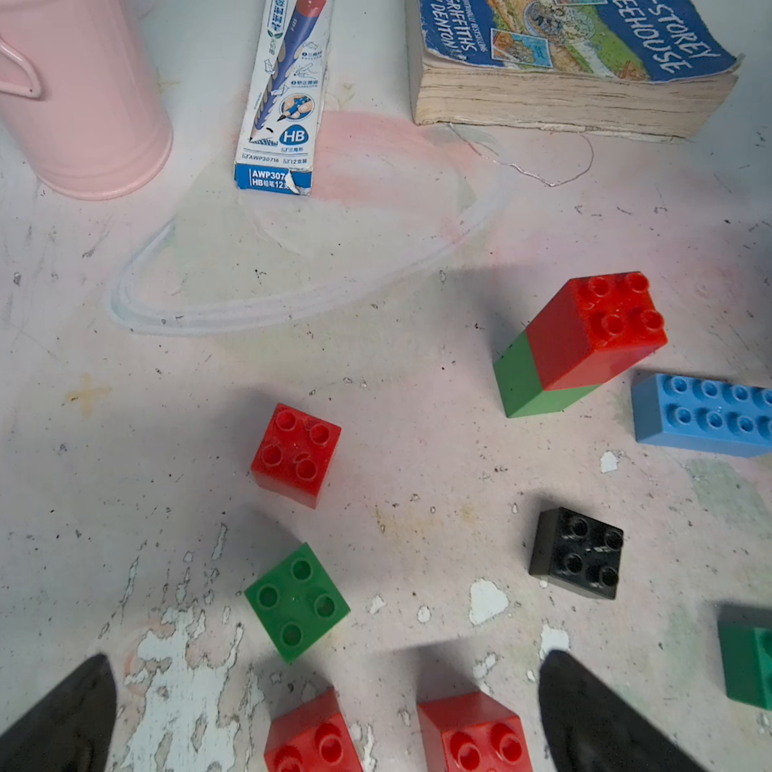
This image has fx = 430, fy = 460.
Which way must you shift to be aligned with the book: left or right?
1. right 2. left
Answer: 1
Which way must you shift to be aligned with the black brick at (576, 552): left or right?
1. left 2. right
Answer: 2
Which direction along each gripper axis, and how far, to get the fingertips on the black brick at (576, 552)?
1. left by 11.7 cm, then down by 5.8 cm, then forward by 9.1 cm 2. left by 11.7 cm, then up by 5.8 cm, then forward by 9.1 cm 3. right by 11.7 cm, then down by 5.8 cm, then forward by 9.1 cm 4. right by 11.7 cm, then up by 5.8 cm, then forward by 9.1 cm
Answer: 3
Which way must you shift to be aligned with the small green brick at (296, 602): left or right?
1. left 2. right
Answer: 1
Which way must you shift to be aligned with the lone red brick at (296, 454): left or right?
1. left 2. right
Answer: 1
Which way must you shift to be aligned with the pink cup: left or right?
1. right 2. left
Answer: 2
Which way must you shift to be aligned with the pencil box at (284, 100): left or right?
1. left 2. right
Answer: 1
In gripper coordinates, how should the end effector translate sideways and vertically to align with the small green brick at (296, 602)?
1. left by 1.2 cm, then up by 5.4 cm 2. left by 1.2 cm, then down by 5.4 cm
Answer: 2
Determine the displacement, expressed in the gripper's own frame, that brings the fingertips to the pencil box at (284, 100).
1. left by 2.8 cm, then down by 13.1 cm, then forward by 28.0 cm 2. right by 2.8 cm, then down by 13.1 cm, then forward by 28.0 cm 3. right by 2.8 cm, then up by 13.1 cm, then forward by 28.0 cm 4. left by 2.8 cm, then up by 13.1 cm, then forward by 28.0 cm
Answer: 4
